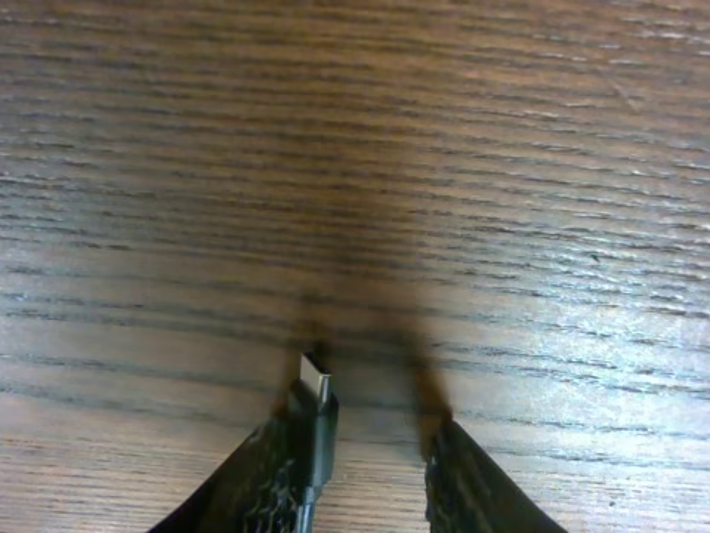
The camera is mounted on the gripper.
Quick one: the spot at pixel 691,160 or the spot at pixel 210,401, which is farther out from the camera?
the spot at pixel 210,401
Tell which is farther away: the spot at pixel 488,39 or the spot at pixel 496,345.
the spot at pixel 496,345
Work out how far the spot at pixel 221,123 is from the camera's viewpoint. In cm, please. No need to be exact.
7 centimeters
Measure how far the spot at pixel 488,39 and the spot at pixel 496,345 are from each other. In cm, please. No need to be exact.
5 centimeters
The spot at pixel 508,203 to the spot at pixel 221,123, how far in cm? No need to be exact.
5 centimeters
How far off is the spot at pixel 301,110 from whoever took this picture in cm? No need to be exact.
7 centimeters
